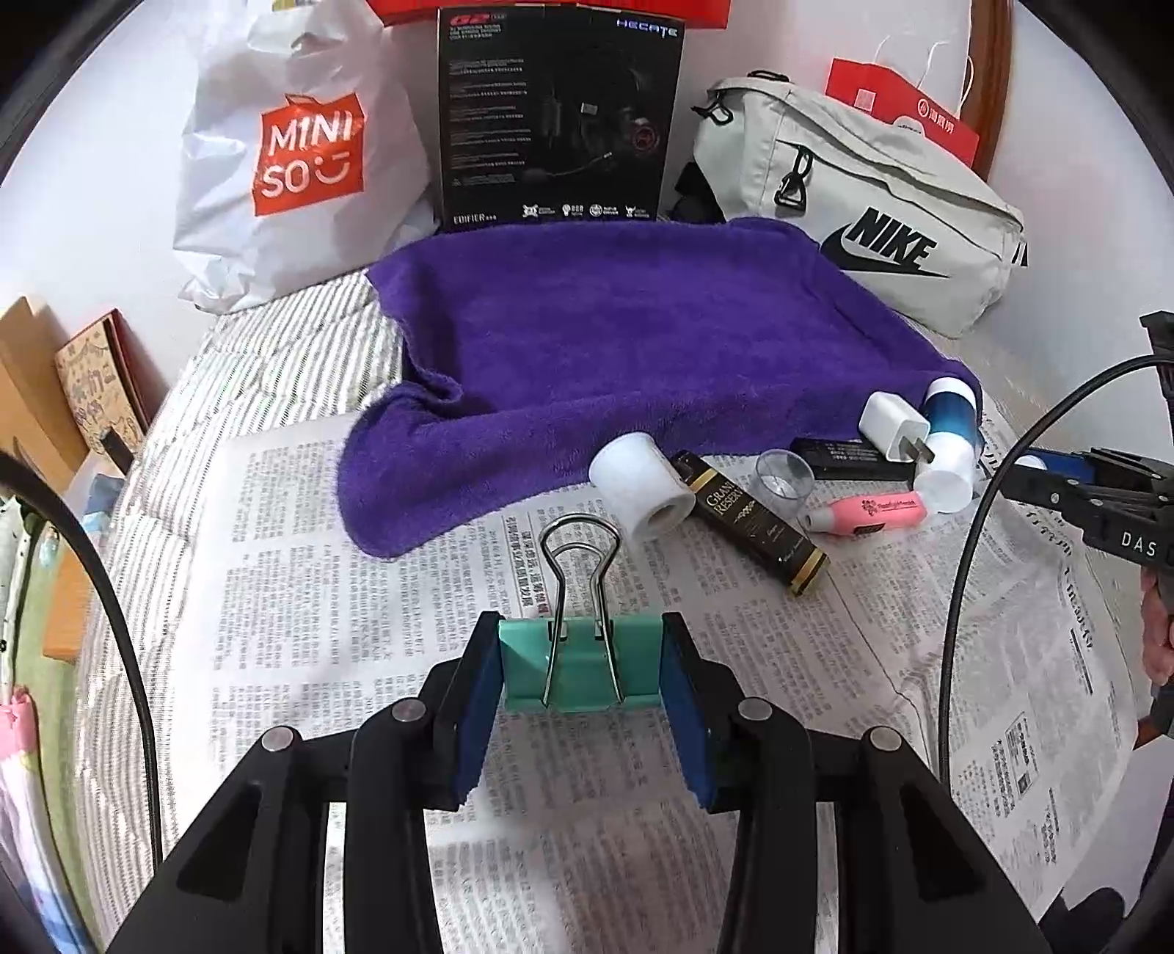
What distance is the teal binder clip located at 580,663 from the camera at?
about 106 mm
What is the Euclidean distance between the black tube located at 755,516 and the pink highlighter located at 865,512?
about 58 mm
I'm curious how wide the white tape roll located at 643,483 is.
about 28 mm
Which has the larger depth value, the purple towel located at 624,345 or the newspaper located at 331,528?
the purple towel
